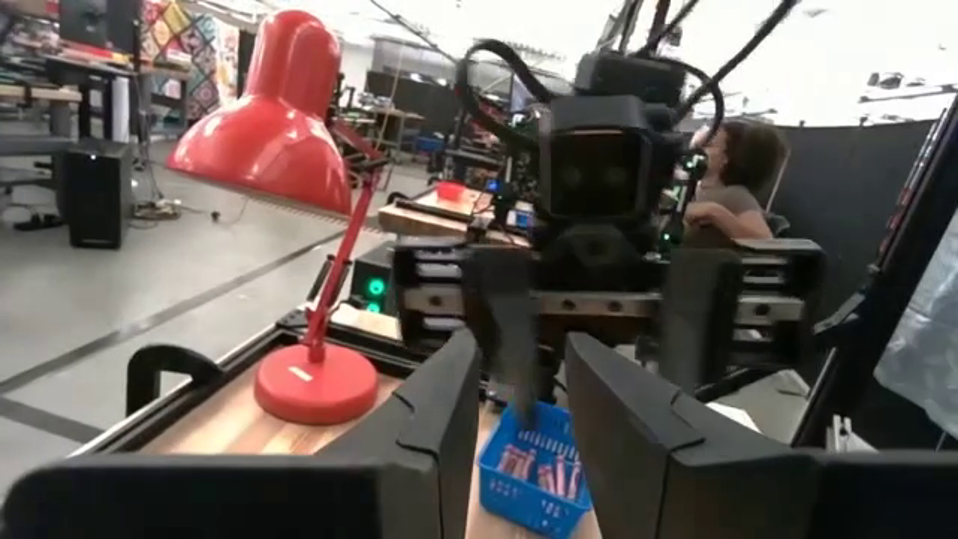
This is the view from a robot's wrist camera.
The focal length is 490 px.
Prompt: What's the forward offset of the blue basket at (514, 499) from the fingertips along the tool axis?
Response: 25.9 centimetres

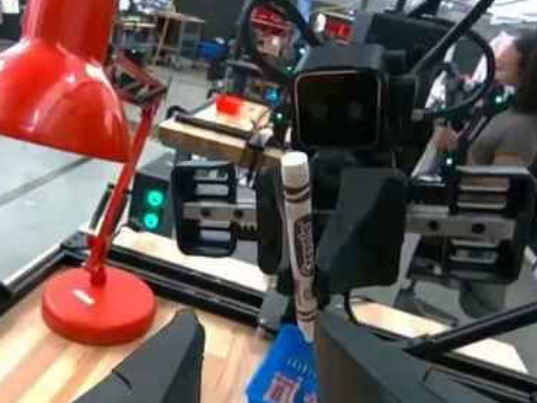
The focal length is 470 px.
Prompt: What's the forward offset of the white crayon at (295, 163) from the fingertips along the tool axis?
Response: 6.9 centimetres

